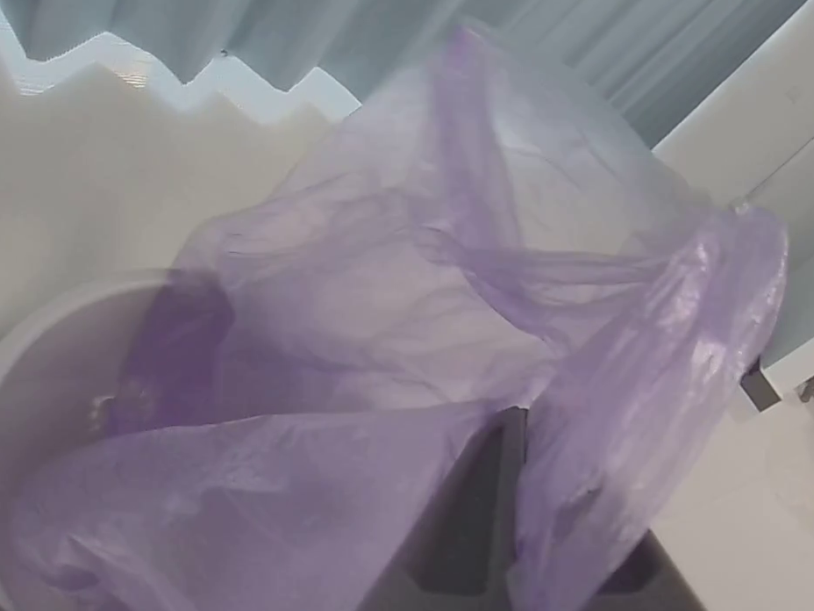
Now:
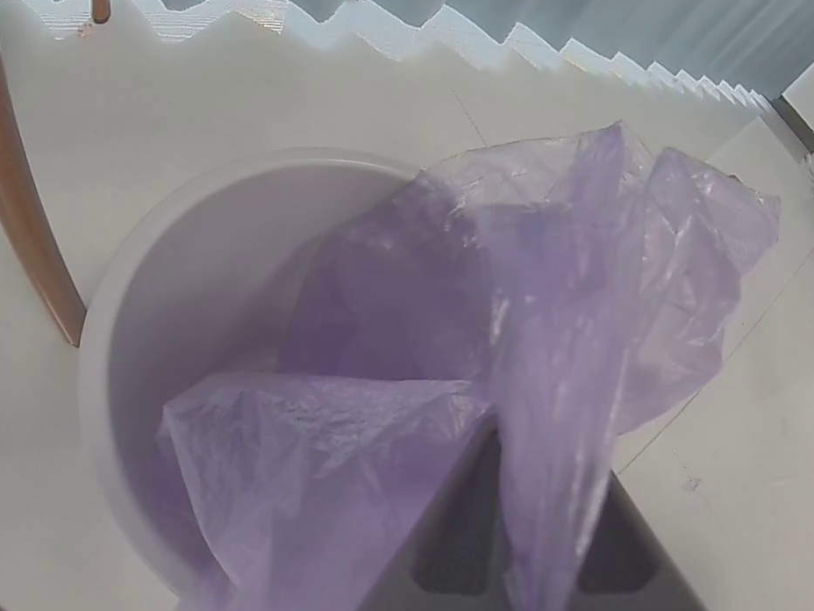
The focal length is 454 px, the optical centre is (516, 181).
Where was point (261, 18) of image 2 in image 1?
[125, 73]
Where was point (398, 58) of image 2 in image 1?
[263, 122]
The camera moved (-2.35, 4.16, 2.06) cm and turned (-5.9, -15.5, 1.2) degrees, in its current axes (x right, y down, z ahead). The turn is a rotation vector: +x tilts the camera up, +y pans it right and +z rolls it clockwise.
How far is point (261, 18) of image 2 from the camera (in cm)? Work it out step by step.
In image 1: (125, 73)
Lens distortion: too large to triangulate
Depth ≈ 61.9 cm
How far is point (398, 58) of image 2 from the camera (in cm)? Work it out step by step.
In image 1: (263, 122)
Lens distortion: too large to triangulate
Depth ≈ 74.4 cm
